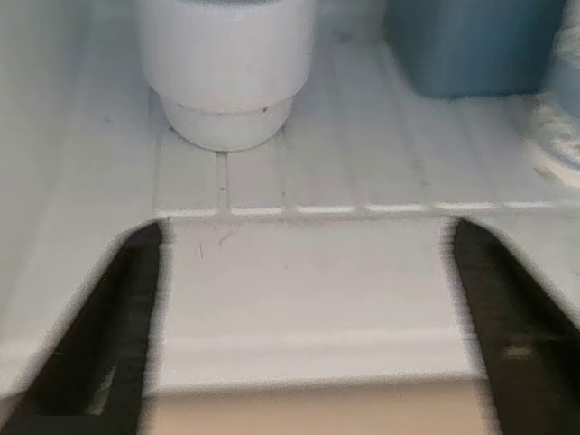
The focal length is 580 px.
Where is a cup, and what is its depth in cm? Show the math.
Pixel: (225, 45)
Edges: (140, 46), (313, 46)
Size in pixels = 313 - 140 = 173 px
Real size ≈ 7.6 cm
Depth = focal length * real size / size in pixels = 580 * 7.6 / 173 = 25.5 cm
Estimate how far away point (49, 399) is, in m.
0.080
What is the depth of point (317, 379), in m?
0.243
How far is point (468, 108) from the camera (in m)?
0.307
